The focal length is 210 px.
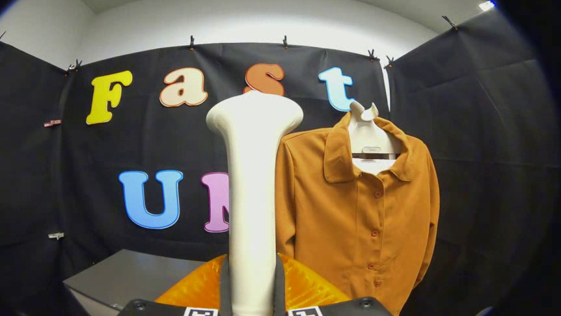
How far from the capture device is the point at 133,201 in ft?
2.574

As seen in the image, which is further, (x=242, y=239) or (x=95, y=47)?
(x=95, y=47)

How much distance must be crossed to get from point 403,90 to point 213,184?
1.206 m

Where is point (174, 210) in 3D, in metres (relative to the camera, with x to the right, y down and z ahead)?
(-0.466, 0.265, 0.834)

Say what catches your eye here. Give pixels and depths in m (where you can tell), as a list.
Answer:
- orange-brown buttoned shirt (361, 214): 0.417 m
- white hanger form (369, 140)
- white garment steamer (250, 202): 0.128 m

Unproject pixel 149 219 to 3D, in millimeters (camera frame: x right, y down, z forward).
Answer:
(-589, 324, 799)

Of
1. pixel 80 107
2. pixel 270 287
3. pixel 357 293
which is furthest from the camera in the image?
pixel 80 107

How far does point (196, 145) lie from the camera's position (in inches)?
34.70

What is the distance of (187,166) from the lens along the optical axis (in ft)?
2.840

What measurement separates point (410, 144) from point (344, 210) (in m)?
0.242

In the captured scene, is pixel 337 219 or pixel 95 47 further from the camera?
pixel 95 47

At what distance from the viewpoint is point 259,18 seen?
3.388 feet

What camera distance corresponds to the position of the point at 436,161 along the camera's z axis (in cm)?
81.1

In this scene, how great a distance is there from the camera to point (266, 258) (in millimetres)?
113

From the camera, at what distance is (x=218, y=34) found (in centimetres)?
96.3

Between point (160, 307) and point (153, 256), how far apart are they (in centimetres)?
65.1

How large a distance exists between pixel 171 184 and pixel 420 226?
92.8 centimetres

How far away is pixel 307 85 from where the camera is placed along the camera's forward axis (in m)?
1.033
